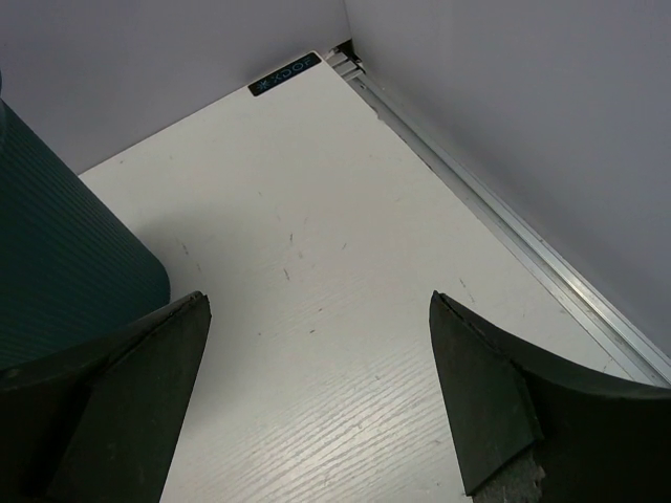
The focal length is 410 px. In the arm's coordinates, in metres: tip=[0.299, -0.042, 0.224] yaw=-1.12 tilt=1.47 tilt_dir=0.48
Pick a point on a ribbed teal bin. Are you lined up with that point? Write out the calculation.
Ribbed teal bin: at (80, 278)
Spot straight below the gripper: (395, 420)
Offset right in the picture ~ -0.196 m
Offset up in the picture ~ 0.075 m
Picture right, in the arm's axes = (cos(yaw), sin(yaw)) = (cos(-1.12), sin(-1.12)) = (0.436, -0.900)
Picture up, in the arm's axes = (-sin(yaw), cos(yaw)) = (0.900, 0.436)
Move = offset right * picture right + offset up * picture up = -0.196 * (0.436, -0.900) + 0.075 * (0.900, 0.436) = (-0.018, 0.209) m
Target = tip + move = (0.299, -0.042) + (-0.018, 0.209) = (0.281, 0.167) m
Distance to move = sqrt((-0.018)**2 + 0.209**2) = 0.210 m
Lined up (within 0.02 m)? 0.210 >= 0.02, so no
